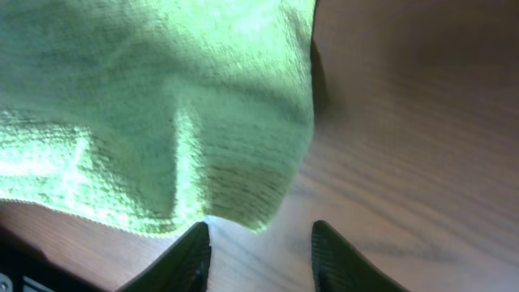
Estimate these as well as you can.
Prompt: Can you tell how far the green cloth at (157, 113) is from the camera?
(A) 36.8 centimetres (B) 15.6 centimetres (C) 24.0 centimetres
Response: B

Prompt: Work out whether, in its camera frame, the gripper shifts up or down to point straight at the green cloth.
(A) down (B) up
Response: B

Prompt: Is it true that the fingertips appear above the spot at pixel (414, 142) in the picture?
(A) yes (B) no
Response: B

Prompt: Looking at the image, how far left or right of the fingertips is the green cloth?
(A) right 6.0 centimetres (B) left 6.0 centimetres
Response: B

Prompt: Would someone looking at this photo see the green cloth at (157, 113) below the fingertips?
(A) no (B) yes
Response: A

